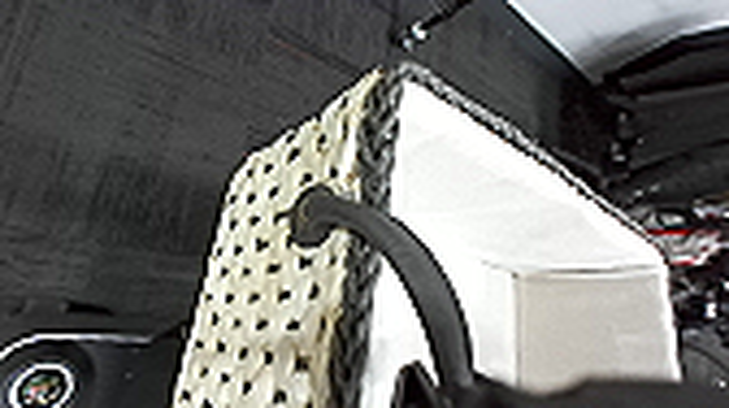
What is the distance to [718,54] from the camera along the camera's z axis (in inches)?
53.01

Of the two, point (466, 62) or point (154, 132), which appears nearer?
point (154, 132)

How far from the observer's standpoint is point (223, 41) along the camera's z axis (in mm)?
900

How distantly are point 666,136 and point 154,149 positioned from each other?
1609 millimetres

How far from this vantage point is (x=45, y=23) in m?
0.690

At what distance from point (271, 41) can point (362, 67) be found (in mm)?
298

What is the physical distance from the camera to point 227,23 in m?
0.913

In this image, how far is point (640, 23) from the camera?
1619 mm

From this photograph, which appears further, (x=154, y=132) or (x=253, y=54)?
(x=253, y=54)

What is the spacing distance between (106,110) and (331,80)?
56.8 cm

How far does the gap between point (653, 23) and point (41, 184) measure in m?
2.139

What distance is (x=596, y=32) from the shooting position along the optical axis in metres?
1.704

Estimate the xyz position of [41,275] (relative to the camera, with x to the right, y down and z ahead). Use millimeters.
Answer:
(-532, 102, 646)

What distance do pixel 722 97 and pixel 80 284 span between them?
1863mm

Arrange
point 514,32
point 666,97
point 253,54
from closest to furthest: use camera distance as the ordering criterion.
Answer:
point 253,54, point 666,97, point 514,32

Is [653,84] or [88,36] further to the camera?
[653,84]

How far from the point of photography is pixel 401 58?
1.281 metres

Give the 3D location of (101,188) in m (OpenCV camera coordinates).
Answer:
(-0.476, -0.048, 0.715)

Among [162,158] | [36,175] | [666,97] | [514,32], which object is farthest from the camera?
[514,32]

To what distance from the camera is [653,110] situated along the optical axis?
1427 mm

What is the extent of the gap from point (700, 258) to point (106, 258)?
8.578ft

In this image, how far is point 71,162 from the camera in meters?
0.689

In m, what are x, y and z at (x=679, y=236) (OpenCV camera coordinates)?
(1.659, 0.113, 2.004)
